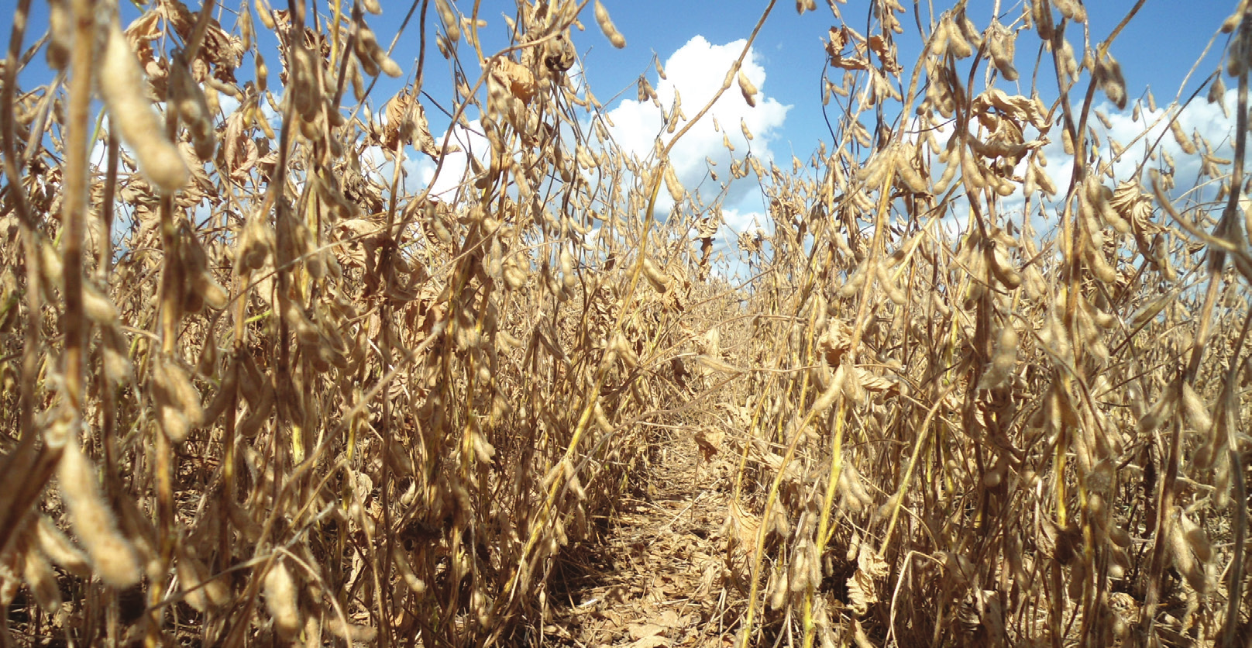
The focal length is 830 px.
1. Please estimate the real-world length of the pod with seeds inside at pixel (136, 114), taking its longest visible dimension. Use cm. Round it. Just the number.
5
